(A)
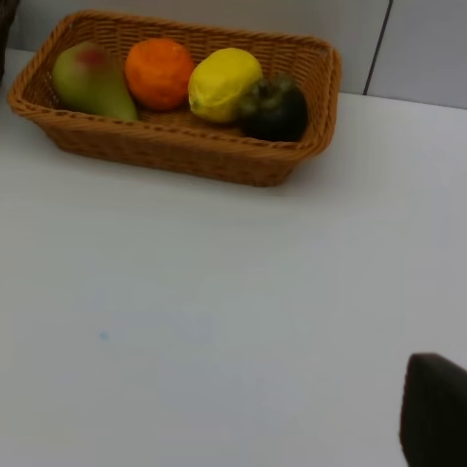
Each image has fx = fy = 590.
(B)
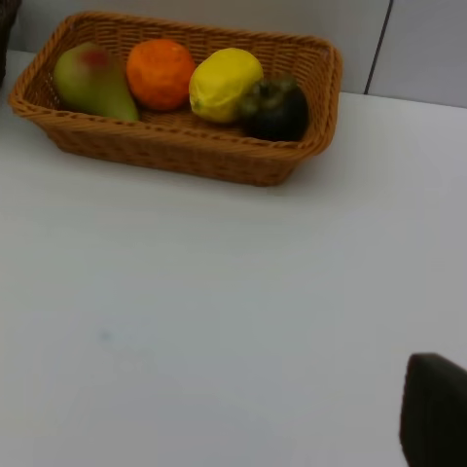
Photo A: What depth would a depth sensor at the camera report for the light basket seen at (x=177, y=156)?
About 53.4 centimeters
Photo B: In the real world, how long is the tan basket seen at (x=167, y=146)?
About 29.6 centimeters
